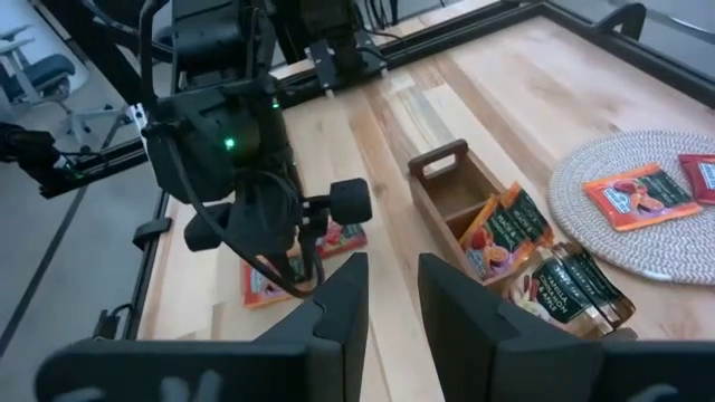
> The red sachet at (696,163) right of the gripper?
yes
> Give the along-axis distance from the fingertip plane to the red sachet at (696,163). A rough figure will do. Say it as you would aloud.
twenty-five centimetres
